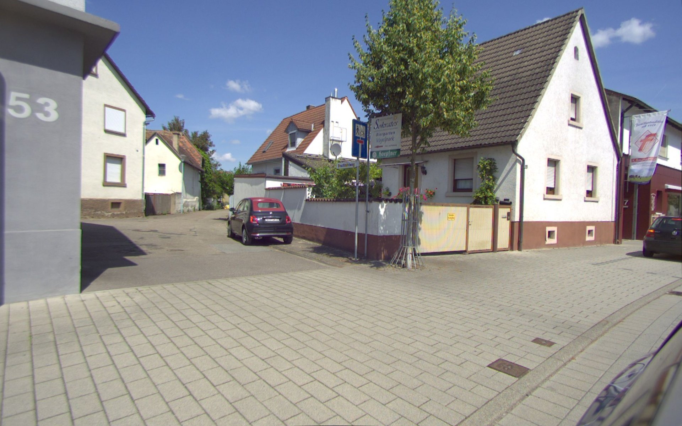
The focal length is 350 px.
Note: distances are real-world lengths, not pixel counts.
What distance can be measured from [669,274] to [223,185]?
2052 cm

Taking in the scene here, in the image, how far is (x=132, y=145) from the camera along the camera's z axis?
21211 mm

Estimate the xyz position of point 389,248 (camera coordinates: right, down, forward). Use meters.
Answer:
(1.37, 0.99, 9.14)

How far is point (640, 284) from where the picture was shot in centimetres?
723

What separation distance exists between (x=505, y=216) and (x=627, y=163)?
9099 mm

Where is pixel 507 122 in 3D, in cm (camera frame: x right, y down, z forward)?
(597, -291, 1234)

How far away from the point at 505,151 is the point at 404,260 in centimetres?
656

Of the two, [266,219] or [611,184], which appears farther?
[611,184]

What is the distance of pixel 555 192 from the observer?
12.9m

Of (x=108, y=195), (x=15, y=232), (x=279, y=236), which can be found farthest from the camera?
(x=108, y=195)

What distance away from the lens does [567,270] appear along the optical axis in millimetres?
8456

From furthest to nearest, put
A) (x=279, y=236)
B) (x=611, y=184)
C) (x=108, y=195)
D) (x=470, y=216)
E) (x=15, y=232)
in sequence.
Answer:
(x=108, y=195), (x=611, y=184), (x=279, y=236), (x=470, y=216), (x=15, y=232)

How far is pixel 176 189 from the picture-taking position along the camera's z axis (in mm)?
29885

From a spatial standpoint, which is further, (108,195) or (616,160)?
(108,195)

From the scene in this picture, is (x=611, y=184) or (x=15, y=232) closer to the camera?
(x=15, y=232)

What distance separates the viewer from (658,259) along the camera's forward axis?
1079cm

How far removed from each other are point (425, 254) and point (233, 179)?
1489 centimetres

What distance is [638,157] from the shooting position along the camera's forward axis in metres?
15.7

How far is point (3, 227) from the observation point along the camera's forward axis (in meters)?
4.54

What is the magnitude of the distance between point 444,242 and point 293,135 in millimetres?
18284

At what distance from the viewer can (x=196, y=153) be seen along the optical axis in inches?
1545

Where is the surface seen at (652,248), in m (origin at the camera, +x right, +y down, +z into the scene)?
(10.60, 1.28, 11.83)

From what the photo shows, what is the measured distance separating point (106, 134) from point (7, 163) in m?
17.8
